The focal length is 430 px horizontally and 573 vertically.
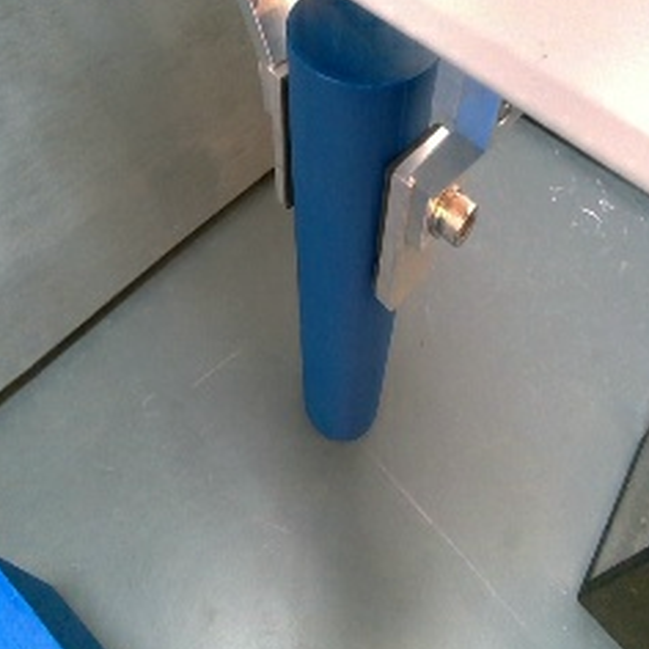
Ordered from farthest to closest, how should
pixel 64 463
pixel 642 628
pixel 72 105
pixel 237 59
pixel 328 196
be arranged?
pixel 237 59, pixel 72 105, pixel 64 463, pixel 642 628, pixel 328 196

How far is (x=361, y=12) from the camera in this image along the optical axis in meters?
0.124

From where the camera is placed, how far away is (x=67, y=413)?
0.222 m

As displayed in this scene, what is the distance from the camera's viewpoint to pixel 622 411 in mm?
227

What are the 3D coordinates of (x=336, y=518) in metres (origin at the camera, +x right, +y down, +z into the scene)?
(0.006, 0.067, 0.200)

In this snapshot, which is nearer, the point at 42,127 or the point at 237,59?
the point at 42,127

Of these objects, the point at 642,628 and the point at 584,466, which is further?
the point at 584,466

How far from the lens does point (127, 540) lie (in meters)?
0.194

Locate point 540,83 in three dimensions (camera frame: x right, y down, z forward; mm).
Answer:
(32, -27, 64)

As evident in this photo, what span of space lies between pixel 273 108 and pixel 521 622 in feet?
0.599

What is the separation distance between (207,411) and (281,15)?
0.486 ft

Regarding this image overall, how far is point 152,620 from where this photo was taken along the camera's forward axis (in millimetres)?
180

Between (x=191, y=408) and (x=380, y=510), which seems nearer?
(x=380, y=510)

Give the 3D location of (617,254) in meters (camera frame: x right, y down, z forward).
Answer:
(0.189, -0.034, 0.277)

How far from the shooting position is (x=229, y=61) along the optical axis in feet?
0.911

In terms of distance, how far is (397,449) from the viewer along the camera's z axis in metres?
0.216

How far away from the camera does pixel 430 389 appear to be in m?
0.231

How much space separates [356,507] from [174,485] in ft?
0.285

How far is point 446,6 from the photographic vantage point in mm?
68

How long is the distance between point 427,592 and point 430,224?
12.5 centimetres

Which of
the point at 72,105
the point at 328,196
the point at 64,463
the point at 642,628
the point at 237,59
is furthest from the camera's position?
the point at 237,59

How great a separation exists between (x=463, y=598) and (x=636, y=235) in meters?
0.222

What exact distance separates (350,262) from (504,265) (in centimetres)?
16.4
